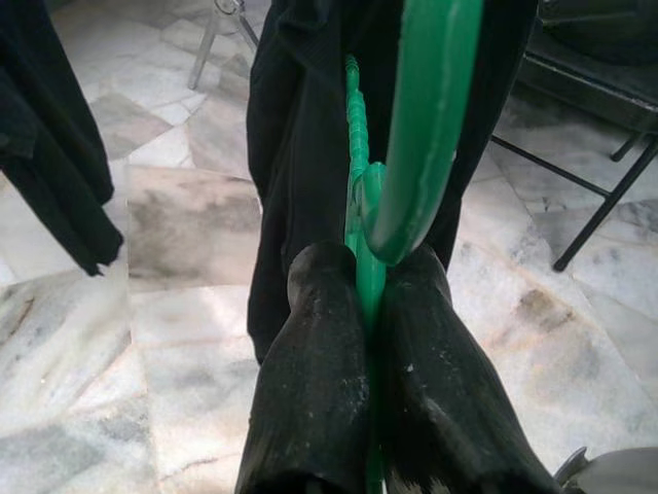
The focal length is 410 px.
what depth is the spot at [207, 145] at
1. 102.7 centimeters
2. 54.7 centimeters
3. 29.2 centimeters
1.
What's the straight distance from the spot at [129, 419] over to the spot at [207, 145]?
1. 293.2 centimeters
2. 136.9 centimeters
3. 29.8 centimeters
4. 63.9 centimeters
4.
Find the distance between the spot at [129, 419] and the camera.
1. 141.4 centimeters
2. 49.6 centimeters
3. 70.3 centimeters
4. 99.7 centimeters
3.
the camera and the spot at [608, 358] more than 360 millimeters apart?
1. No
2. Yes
2.
